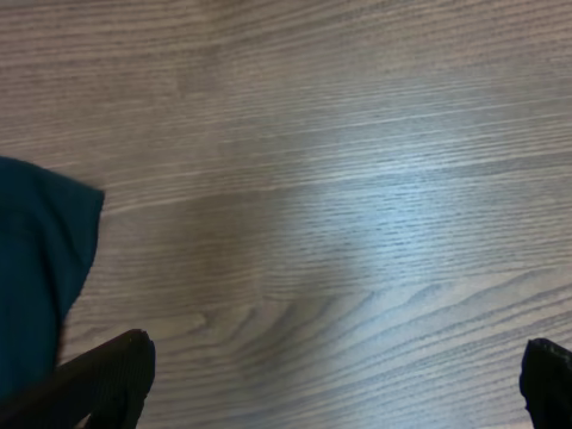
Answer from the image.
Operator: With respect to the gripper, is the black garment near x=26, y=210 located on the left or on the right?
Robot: left
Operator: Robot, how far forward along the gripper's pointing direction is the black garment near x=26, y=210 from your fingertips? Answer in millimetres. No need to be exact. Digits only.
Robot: 185
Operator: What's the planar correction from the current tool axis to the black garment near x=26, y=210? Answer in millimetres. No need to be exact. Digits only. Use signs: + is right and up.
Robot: (-232, -49)
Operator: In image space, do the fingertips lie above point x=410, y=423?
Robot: yes
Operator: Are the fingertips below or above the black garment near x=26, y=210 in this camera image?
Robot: below
